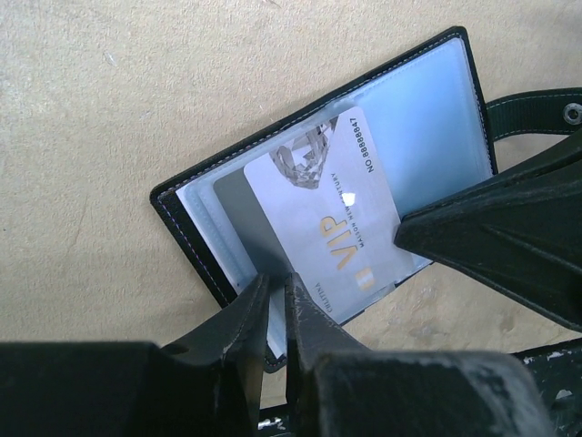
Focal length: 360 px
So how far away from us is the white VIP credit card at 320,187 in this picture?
14.8 centimetres
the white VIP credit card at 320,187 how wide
5.5 centimetres
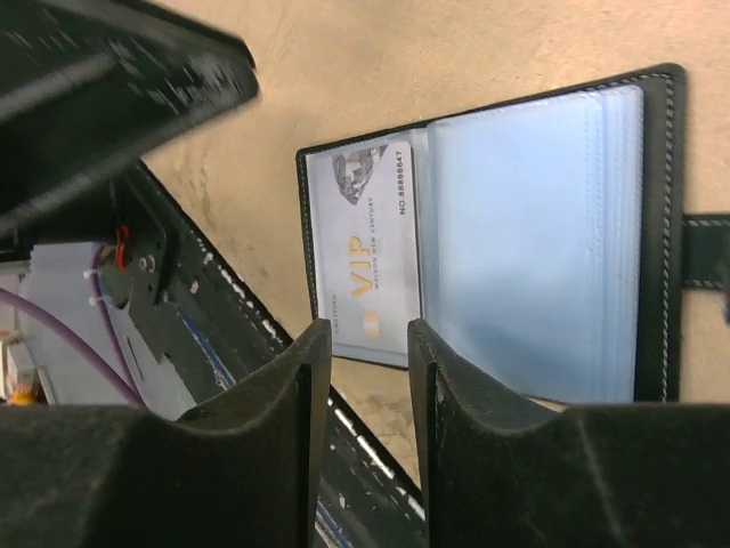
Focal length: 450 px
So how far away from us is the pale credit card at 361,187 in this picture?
19.3 centimetres
